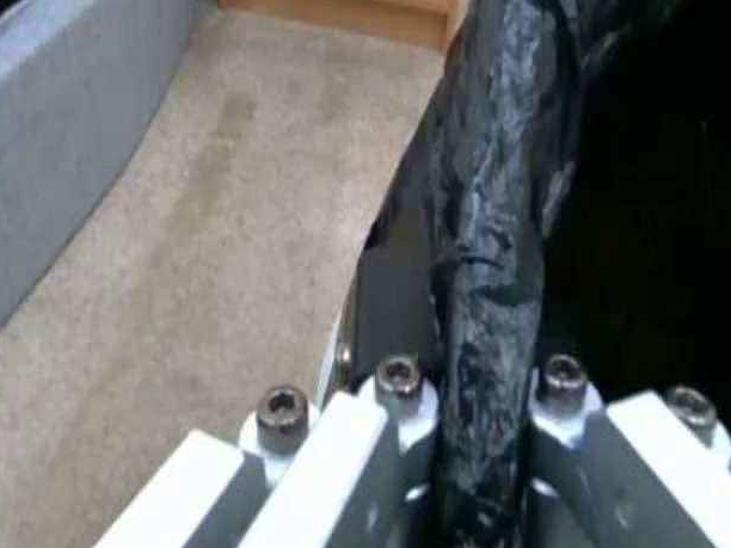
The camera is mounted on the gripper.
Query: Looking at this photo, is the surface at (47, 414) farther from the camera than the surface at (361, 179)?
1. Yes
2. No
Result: 2
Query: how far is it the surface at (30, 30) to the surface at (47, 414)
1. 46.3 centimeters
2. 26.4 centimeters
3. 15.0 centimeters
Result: 2
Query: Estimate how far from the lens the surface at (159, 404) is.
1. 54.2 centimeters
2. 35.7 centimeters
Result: 1
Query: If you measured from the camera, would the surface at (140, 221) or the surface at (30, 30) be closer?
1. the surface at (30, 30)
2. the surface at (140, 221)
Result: 1
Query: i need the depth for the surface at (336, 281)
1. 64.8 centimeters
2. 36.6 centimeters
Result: 1
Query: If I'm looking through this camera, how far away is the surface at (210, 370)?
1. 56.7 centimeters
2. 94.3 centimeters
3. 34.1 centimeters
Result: 1
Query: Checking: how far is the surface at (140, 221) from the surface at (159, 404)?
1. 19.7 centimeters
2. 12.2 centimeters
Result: 1
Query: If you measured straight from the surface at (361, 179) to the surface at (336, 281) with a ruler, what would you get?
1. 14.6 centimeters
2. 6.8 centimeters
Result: 1
